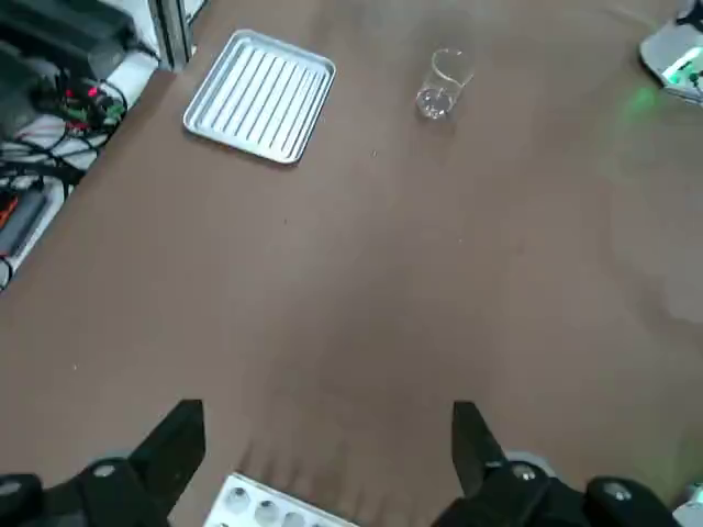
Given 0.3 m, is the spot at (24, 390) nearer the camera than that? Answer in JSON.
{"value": false}
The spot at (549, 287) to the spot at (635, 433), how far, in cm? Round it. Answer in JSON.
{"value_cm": 25}
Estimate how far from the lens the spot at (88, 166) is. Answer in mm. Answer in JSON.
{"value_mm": 628}
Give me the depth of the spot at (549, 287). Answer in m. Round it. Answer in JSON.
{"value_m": 0.71}
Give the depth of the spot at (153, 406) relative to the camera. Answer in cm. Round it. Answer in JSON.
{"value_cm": 52}
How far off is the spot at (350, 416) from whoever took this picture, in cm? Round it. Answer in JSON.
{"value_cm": 57}
